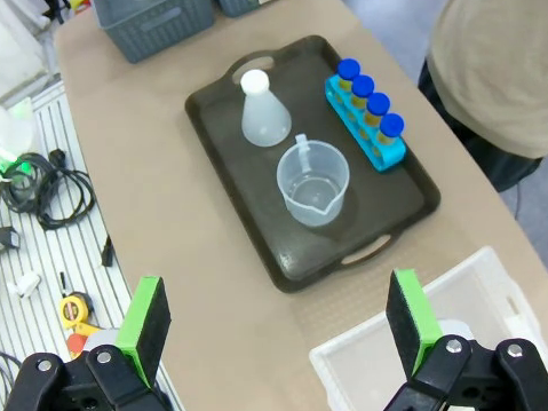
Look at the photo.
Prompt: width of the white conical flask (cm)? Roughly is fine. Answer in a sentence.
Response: My estimate is 7 cm.

